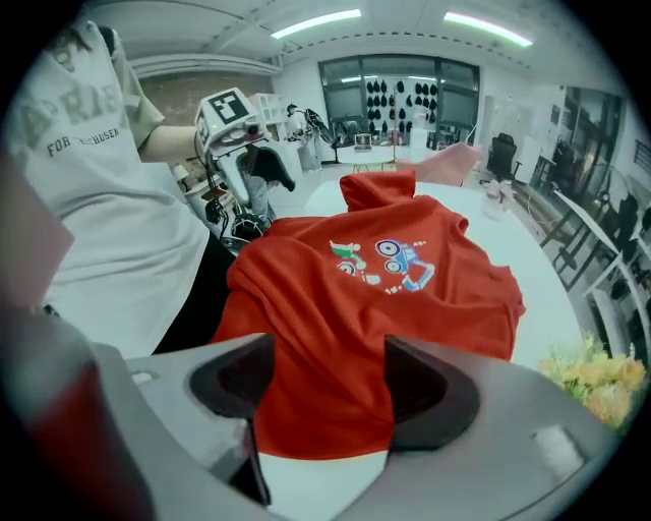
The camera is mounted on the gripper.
The z-distance from the camera to pixel [362, 121] is 108 inches.
The additional distance from the camera to pixel [440, 223], beyond pixel [314, 330], is 4 inches.
Seen from the camera, pixel [405, 164] lies at a depth of 49 inches.
Pixel [290, 310] lies at roughly 6 inches from the camera.
A straight line from pixel [362, 121] to pixel [410, 323] would be 167 inches long.
Seen from the camera, pixel [464, 226] lies at a depth of 9 inches.
The estimated depth of pixel [410, 323] from the camera is 5 inches.
A string stretched from pixel [440, 223] to pixel [290, 310] would measure 12 inches.
